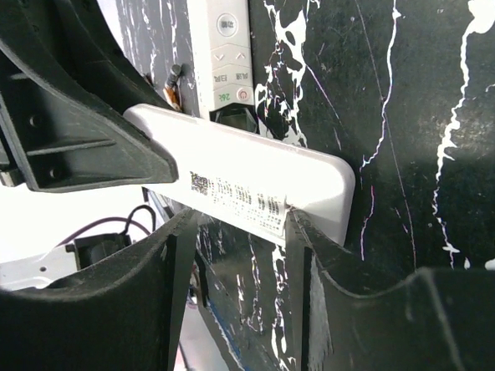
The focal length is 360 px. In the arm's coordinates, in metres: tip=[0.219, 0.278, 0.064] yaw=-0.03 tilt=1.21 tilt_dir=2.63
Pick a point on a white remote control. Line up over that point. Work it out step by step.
White remote control: pixel (217, 1)
Where the gripper would land: (269, 209)
Gap right in the picture ≈ -0.084 m
Gap up in the picture ≈ 0.083 m
Picture right, in the arm's axes = (cos(yaw), sin(yaw)) = (cos(-0.03), sin(-0.03)) = (1.000, -0.030)
Picture up, in the arm's axes = (-sin(yaw), cos(yaw)) = (0.030, 1.000)
Move = gap right · picture right + gap up · picture up = -0.084 · (1.000, -0.030) + 0.083 · (0.030, 1.000) = (-0.082, 0.086) m
Target = tip + move = (0.219, 0.278) + (-0.082, 0.086) = (0.137, 0.364) m
Length of the move = √((-0.082)² + 0.086²) = 0.119 m
Lined up already (within 0.02 m)? 0.119 ≥ 0.02, so no
